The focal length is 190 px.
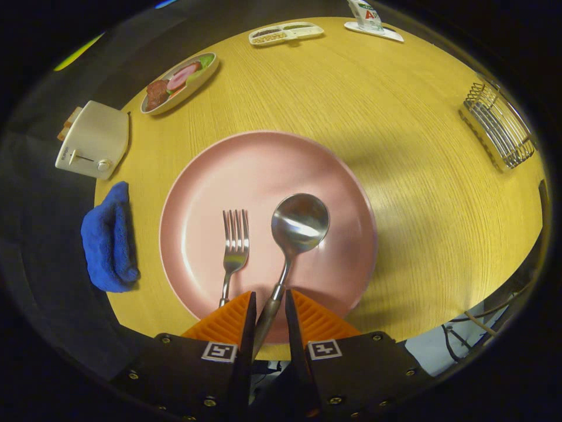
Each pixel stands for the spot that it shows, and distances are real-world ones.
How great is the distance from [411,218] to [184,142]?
280 millimetres

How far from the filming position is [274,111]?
19.1 cm

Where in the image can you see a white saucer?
(388, 34)

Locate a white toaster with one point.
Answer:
[92,140]

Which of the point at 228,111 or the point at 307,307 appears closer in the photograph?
the point at 307,307

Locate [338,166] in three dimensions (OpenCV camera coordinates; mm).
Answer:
(42, -37, 132)

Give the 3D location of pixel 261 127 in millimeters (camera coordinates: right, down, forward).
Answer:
(-20, -105, 190)

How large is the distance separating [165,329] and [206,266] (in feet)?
0.510

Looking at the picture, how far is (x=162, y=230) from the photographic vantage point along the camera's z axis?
16.9 cm

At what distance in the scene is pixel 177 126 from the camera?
0.241m

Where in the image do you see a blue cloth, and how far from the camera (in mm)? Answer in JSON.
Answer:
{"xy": [108, 237], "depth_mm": 187}

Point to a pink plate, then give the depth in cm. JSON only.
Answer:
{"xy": [266, 170], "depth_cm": 16.9}

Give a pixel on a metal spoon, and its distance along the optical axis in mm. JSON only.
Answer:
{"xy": [298, 225], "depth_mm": 147}

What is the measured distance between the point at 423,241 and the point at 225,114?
10.61 inches

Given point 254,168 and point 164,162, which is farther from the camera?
point 164,162

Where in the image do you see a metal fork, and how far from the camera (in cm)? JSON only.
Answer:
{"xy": [235, 249], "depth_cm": 16.5}

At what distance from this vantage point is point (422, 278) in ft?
0.385

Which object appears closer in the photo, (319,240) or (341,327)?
(341,327)

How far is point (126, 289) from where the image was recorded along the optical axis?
7.49 inches

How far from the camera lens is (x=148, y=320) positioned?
0.197 meters

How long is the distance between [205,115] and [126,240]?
0.234 metres

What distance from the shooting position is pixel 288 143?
5.90 inches

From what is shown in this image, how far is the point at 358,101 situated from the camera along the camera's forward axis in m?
0.164
